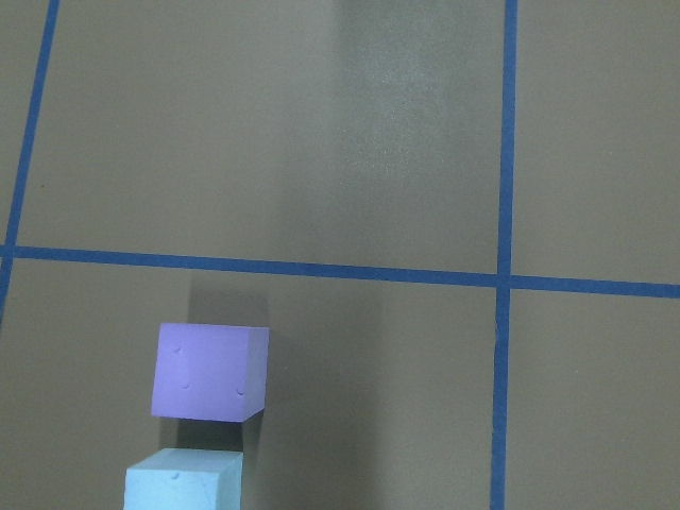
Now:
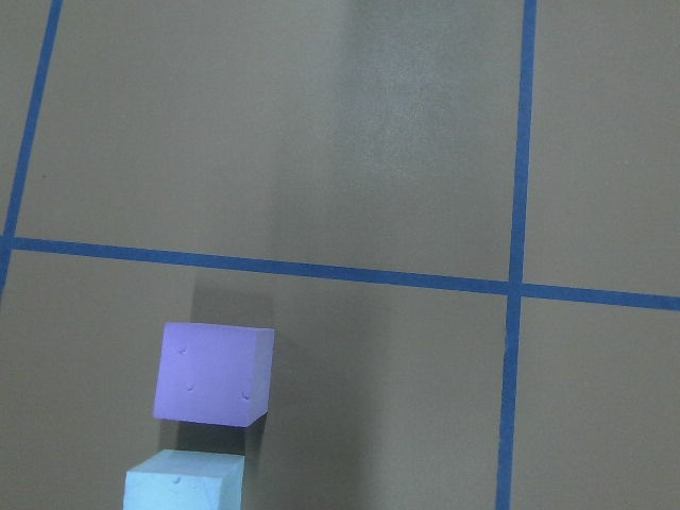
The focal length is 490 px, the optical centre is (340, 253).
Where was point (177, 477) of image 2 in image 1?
[176, 473]
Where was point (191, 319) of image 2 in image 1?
[188, 320]
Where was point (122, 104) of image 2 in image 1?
[116, 113]
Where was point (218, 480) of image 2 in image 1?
[215, 475]
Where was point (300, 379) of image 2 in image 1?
[295, 376]
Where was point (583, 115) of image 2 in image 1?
[567, 108]
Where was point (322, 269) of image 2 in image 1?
[314, 267]
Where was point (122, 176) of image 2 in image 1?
[118, 183]
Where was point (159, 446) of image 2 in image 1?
[160, 445]
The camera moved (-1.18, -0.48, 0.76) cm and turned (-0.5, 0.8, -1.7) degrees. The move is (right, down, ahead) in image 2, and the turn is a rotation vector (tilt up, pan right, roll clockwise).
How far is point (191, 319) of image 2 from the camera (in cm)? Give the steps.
In image 1: (188, 320)
Lens distortion: small
Without the rotation = (188, 320) rotated by (0.5, -0.8, 1.7) degrees = (179, 311)
Shift in x = 179 - 191 = -12 px
Pixels from centre = 179 - 340 = -161 px
Depth = (focal length * move right - pixels from centre * move ahead) / shift = (490 * (-1.18) - (-161) * 0.76) / (-12) = (-578.2 - (-122.36)) / (-12) = -455.84 / (-12) = 38.0 cm
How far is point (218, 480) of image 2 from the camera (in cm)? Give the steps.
In image 1: (215, 475)
Lens distortion: small
Without the rotation = (215, 475) rotated by (0.5, -0.8, 1.7) degrees = (202, 467)
Shift in x = 202 - 218 = -16 px
Pixels from centre = 202 - 340 = -138 px
Depth = (focal length * move right - pixels from centre * move ahead) / shift = (490 * (-1.18) - (-138) * 0.76) / (-16) = (-578.2 - (-104.88)) / (-16) = -473.32 / (-16) = 29.6 cm
